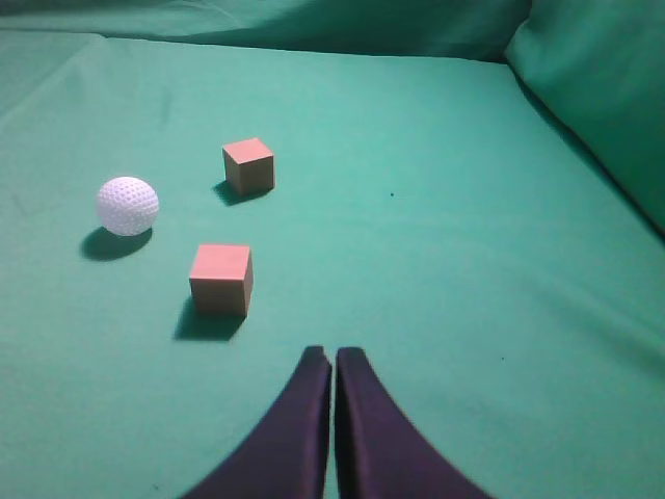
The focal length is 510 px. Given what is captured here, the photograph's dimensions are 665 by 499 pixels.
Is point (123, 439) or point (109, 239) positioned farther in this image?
point (109, 239)

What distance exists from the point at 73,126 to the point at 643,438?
49.5 centimetres

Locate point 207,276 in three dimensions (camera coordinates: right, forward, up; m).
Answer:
(-0.070, 0.281, -0.025)

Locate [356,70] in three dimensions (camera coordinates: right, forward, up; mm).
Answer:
(27, 615, 193)

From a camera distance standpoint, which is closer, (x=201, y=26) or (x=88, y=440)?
(x=88, y=440)

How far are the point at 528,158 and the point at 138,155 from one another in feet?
1.124

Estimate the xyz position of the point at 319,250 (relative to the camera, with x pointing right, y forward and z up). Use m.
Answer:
(-0.011, 0.351, -0.013)

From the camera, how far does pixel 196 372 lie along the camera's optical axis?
269 mm

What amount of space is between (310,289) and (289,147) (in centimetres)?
18.3

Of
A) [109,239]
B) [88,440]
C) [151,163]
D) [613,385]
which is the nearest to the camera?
[88,440]

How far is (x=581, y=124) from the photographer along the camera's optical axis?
46.9 cm

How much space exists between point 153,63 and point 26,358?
0.426 meters

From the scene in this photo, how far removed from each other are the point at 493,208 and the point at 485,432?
19.4cm

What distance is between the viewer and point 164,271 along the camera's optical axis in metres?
0.328

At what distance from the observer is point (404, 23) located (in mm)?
663

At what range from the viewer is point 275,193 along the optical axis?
15.88 inches

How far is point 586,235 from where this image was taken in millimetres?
373

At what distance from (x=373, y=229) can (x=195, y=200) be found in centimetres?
13.8

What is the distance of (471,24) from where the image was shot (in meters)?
0.661

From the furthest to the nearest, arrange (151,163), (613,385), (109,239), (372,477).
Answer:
(151,163) → (109,239) → (613,385) → (372,477)

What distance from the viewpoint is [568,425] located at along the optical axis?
0.252 m

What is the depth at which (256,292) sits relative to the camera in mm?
316
